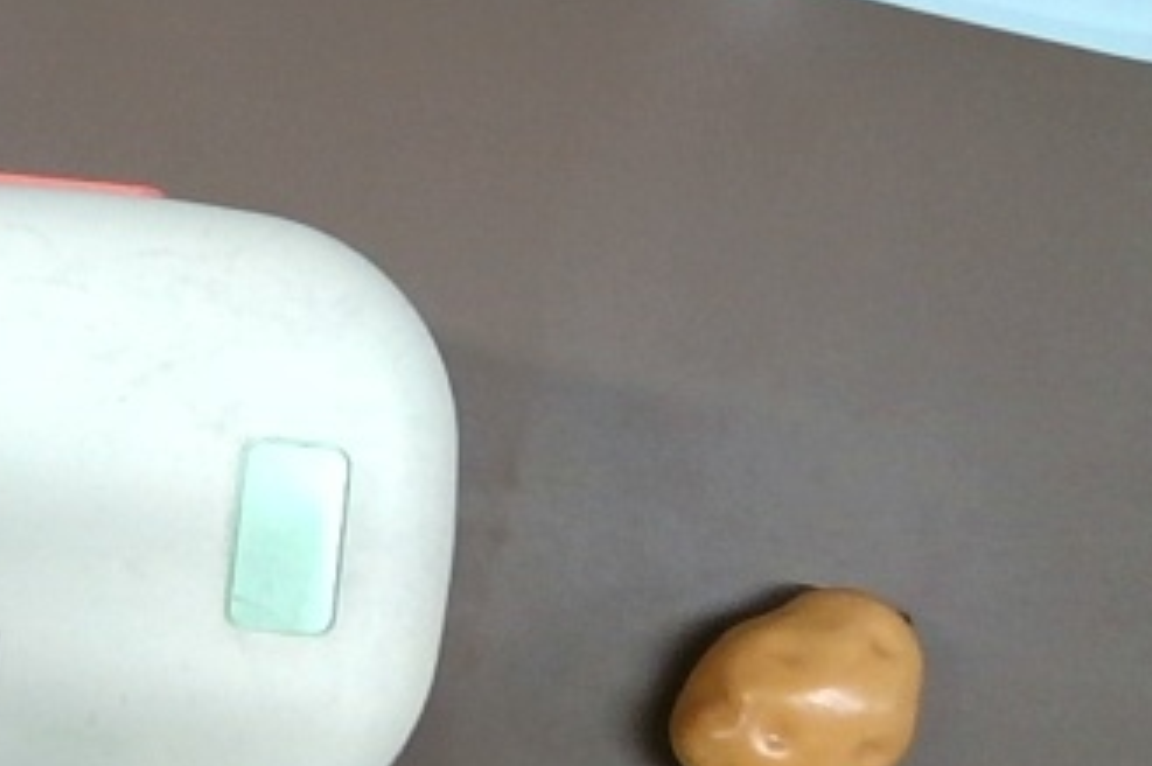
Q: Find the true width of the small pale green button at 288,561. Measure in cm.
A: 2.5 centimeters or so.
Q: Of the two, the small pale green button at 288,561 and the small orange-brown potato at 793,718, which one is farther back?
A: The small orange-brown potato is further.
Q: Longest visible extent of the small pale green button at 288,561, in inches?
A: Probably 1.7 inches.
